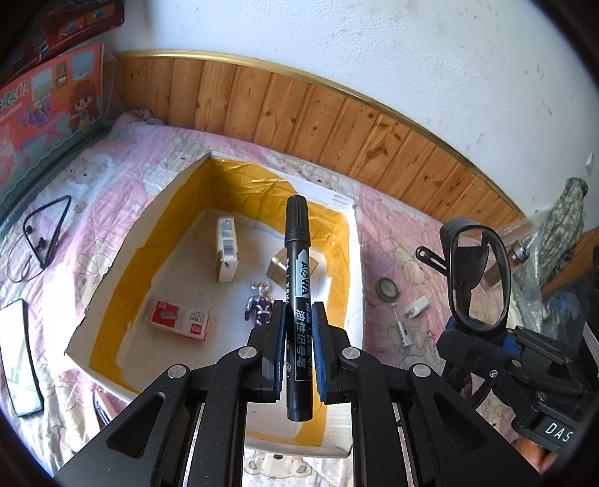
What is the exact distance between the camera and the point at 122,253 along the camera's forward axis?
16.6cm

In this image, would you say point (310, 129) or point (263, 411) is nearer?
point (263, 411)

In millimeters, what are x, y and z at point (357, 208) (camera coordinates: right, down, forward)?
(144, -94, 524)

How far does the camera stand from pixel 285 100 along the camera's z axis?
1.553ft

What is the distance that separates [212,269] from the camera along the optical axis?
12.27 inches

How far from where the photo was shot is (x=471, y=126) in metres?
0.428

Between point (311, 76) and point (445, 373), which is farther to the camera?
point (311, 76)

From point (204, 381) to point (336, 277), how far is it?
245 mm

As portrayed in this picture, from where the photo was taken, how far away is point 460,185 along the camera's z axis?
1.843 ft

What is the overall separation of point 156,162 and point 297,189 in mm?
339

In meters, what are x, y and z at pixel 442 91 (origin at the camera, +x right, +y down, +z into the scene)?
(0.362, -0.388, 0.387)

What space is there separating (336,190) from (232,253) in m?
0.354

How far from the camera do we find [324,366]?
0.074 m

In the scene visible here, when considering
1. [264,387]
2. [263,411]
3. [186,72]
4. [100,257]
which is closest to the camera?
[264,387]

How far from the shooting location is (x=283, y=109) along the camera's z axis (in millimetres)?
492

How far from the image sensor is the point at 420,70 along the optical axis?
0.364 meters

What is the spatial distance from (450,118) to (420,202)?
282 mm
